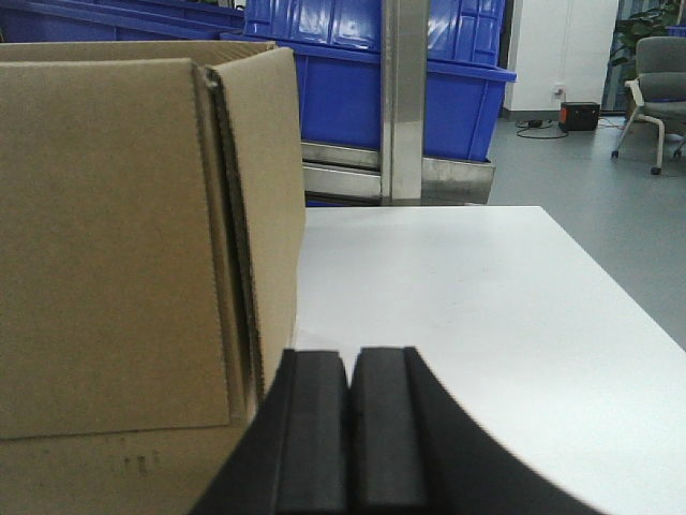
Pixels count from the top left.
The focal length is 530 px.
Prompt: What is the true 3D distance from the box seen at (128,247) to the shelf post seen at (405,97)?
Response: 64.4 centimeters or so.

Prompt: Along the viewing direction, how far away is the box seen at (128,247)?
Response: 17.6 centimeters or so.

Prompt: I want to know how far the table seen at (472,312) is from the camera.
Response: 52.3 centimeters.

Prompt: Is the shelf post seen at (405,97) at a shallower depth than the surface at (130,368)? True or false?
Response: false

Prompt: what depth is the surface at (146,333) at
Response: Approximately 18.8 centimeters.

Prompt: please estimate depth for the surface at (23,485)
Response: 20.9 centimeters from the camera.

